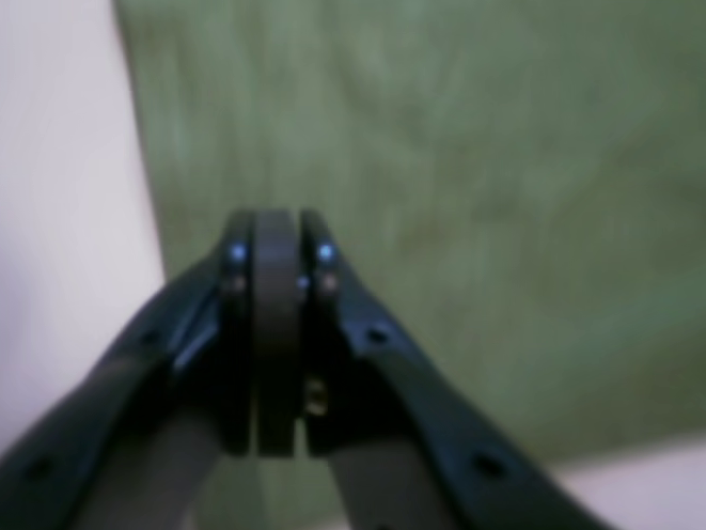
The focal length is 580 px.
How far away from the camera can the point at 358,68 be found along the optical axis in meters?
0.214

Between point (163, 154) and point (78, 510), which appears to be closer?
point (78, 510)

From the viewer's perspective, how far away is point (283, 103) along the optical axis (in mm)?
212

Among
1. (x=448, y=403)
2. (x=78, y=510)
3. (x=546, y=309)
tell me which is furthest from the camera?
(x=546, y=309)

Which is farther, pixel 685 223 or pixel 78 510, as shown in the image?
pixel 685 223

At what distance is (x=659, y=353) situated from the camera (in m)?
0.191

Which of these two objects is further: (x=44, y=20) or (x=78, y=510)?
(x=44, y=20)

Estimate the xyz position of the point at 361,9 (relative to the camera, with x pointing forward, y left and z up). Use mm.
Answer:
(219, -2, 95)

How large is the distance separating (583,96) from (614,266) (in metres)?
0.059

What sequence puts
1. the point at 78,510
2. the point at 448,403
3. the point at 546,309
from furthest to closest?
1. the point at 546,309
2. the point at 448,403
3. the point at 78,510

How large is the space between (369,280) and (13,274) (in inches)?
5.16

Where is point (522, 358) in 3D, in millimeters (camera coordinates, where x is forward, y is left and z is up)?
(191, -52, -29)

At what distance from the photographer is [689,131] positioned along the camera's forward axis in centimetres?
20.6

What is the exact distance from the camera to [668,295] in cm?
19.5

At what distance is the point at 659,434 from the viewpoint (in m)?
0.187

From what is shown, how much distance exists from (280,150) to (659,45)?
0.437ft

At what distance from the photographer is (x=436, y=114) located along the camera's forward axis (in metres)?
0.210

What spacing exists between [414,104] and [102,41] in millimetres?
126

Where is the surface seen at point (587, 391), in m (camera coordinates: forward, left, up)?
(0.189, -0.071, -0.039)

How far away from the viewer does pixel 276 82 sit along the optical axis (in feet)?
0.703

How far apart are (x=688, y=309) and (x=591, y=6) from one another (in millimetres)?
108

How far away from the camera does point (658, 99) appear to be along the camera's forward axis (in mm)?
209

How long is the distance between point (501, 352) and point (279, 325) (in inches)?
4.42
